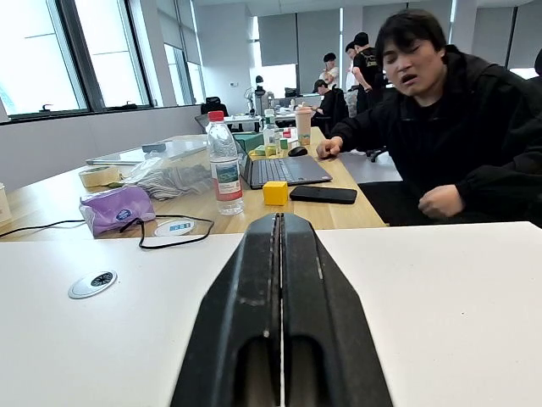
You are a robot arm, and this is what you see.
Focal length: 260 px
Tell me the distance from the viewpoint to the spot at pixel (389, 114). (Unit: inches) Digits only. 38
the spot at pixel (119, 232) further from lens than the spot at pixel (18, 221)
(yes/no) no
distance camera the spot at pixel (486, 352)
(Unit: inches) Digits only. 9
In this picture, how far from the camera is the spot at pixel (526, 99)? (Unit: inches) Digits only. 26
